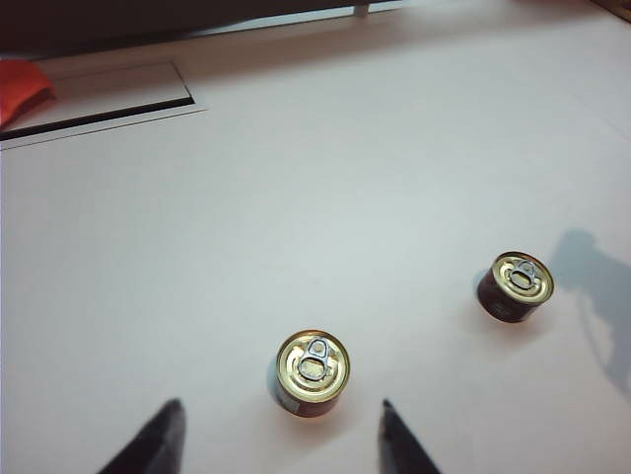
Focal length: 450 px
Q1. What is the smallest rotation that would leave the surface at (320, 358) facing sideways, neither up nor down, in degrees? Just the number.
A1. 84

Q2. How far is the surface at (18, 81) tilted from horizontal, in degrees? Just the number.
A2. 5

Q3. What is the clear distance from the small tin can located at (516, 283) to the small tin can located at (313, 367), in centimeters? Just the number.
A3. 15.7

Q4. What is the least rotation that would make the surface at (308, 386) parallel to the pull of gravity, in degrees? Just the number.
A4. 69

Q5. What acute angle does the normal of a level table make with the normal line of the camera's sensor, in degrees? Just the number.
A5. 38

